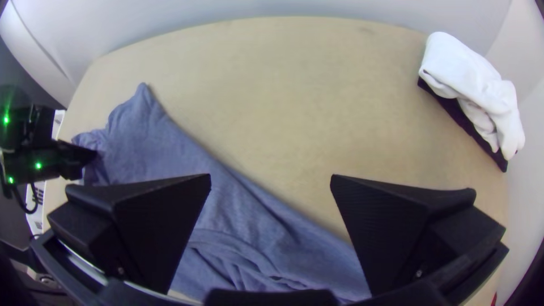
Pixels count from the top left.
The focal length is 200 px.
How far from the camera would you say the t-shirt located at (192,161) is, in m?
0.232 m from the camera.
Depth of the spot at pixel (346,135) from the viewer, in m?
Looks like 0.238 m.
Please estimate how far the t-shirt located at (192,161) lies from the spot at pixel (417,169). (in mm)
My estimate is 296 mm.
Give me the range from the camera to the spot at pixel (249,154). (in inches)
9.5 in.
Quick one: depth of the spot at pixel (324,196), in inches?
Close to 8.2 in.
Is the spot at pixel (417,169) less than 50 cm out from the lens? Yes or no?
yes
